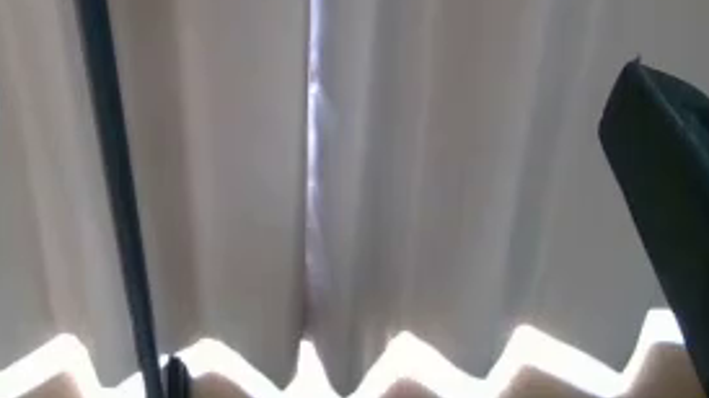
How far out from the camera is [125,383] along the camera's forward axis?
1097 millimetres

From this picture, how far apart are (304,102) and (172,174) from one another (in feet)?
0.647

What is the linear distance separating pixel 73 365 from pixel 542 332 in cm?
61.2

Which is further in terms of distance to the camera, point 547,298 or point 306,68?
point 547,298

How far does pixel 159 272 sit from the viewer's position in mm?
993

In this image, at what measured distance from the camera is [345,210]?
2.949ft

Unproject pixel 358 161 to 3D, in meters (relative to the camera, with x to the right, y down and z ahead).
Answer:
(0.001, -0.040, 0.853)

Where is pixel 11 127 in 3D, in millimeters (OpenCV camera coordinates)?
(-351, -73, 823)

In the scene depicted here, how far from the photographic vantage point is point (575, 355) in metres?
1.161

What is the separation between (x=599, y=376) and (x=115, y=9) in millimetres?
787

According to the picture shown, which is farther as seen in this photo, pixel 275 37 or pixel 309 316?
pixel 309 316

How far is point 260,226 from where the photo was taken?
927 mm

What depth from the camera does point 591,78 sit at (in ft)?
2.797

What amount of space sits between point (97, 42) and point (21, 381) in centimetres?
71.9

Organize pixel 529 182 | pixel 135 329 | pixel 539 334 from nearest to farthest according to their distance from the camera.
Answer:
pixel 135 329, pixel 529 182, pixel 539 334

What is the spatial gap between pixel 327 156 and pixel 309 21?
16.0cm

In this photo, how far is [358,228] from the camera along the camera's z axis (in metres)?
0.923

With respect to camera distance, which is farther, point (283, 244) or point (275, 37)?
point (283, 244)

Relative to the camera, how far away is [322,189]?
0.881 meters

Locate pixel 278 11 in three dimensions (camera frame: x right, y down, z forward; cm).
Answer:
(-6.8, -16.6, 72.9)

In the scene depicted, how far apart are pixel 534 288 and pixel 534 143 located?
0.264 m

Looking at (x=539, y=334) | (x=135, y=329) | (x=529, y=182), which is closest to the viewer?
(x=135, y=329)

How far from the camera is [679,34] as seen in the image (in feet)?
2.668
